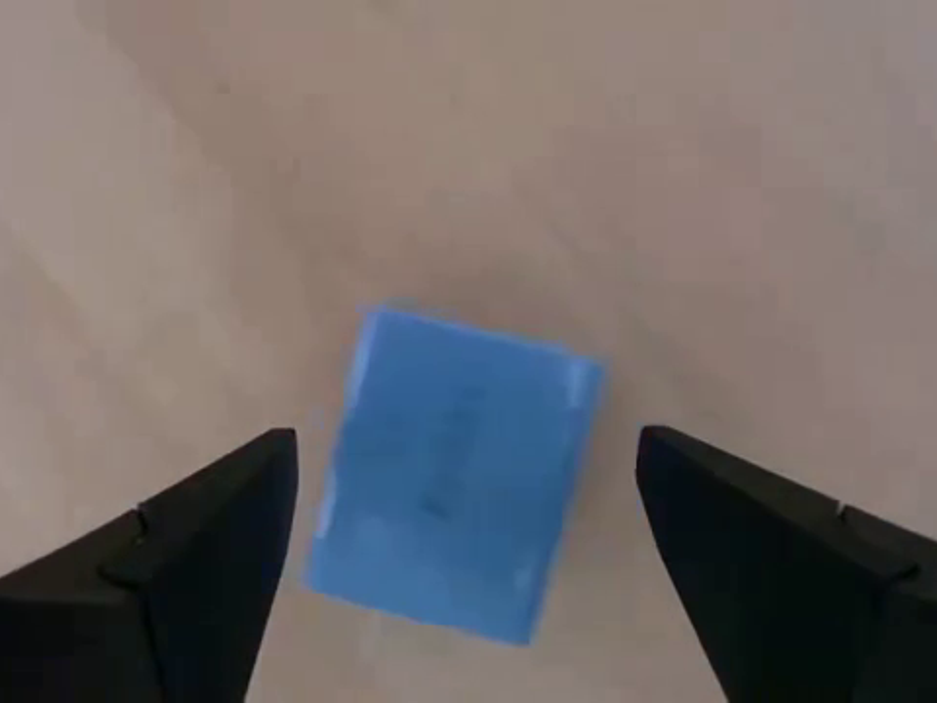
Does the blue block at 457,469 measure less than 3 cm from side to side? No.
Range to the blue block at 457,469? 111 mm.
